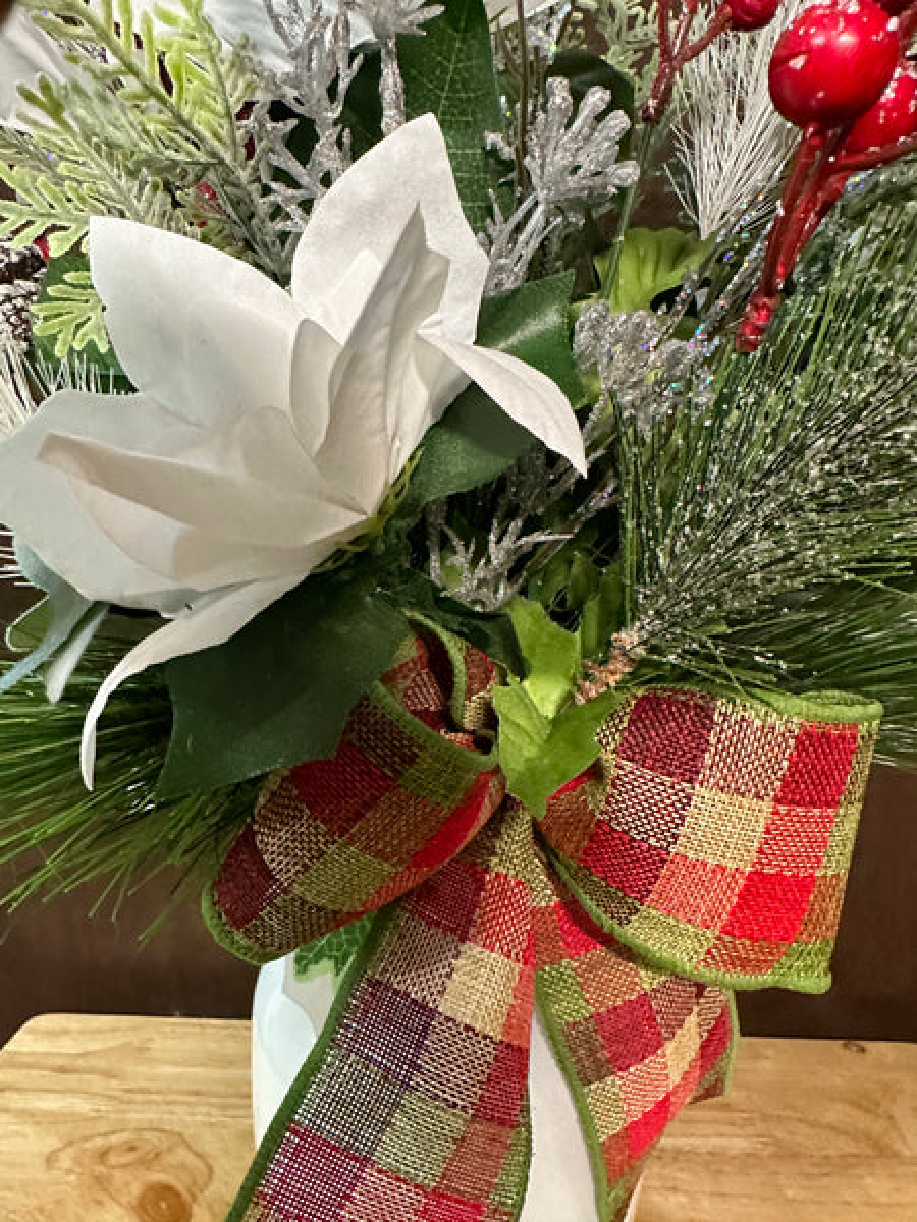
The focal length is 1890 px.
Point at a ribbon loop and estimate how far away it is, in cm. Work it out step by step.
Location: (720, 831)
Edges: (577, 897), (871, 758)
Span in the image = sqrt((871 - 577)**2 + (897 - 758)**2) = 325 px
Actual span ~ 8.1 cm
Distance from the camera = focal length * actual span / span in the image = 1890 * 8.1 / 325 = 47.1 cm
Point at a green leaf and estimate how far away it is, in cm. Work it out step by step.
Location: (280, 683)
Edges: (159, 783), (384, 595)
Span in the image = sqrt((384 - 159)**2 + (783 - 595)**2) = 293 px
Actual span ~ 6.6 cm
Distance from the camera = focal length * actual span / span in the image = 1890 * 6.6 / 293 = 42.6 cm
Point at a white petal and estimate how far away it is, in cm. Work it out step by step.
Location: (210, 489)
Edges: (39, 457), (357, 518)
Span in the image = sqrt((357 - 39)**2 + (518 - 457)**2) = 324 px
Actual span ~ 6.7 cm
Distance from the camera = focal length * actual span / span in the image = 1890 * 6.7 / 324 = 39.1 cm
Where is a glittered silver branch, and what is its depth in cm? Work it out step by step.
Location: (559, 178)
Edges: (494, 292), (608, 92)
Span in the image = sqrt((608 - 494)**2 + (292 - 92)**2) = 230 px
Actual span ~ 5.3 cm
Distance from the camera = focal length * actual span / span in the image = 1890 * 5.3 / 230 = 43.6 cm
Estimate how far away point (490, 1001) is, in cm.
48.4
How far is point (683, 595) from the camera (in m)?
0.445
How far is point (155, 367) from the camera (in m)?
0.402
